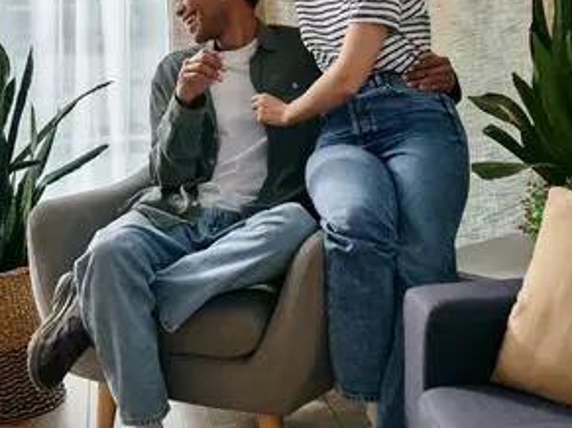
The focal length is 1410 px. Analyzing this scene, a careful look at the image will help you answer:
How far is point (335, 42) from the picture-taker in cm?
321

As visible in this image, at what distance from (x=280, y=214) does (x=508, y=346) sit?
0.71 metres

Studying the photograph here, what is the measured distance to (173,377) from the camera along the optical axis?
9.82 feet

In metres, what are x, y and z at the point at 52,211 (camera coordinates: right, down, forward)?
(-0.54, -0.01, 3.22)

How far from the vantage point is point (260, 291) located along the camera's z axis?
9.68 feet

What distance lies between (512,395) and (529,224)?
3.21 feet

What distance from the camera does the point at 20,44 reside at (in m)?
4.10

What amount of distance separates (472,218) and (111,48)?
1.17 meters

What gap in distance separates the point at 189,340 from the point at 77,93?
4.52 feet

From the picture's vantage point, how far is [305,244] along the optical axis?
2893 millimetres

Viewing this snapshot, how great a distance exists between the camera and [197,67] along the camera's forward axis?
3.13 metres

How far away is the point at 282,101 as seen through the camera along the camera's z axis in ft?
10.7

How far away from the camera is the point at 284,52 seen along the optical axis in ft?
11.0

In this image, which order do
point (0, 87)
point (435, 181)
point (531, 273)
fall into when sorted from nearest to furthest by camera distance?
1. point (531, 273)
2. point (435, 181)
3. point (0, 87)

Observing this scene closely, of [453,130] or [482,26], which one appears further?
[482,26]

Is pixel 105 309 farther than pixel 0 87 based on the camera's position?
No

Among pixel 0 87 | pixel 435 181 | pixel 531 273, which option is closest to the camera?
pixel 531 273

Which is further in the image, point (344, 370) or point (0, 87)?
point (0, 87)

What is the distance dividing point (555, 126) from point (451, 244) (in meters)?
0.45

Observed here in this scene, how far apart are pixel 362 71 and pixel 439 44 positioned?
1113 millimetres

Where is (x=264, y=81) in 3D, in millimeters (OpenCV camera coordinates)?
(-51, -313, 3321)

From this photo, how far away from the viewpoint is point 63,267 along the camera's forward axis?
10.6 ft

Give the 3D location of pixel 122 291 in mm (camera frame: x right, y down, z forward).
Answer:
(-336, 160, 2899)
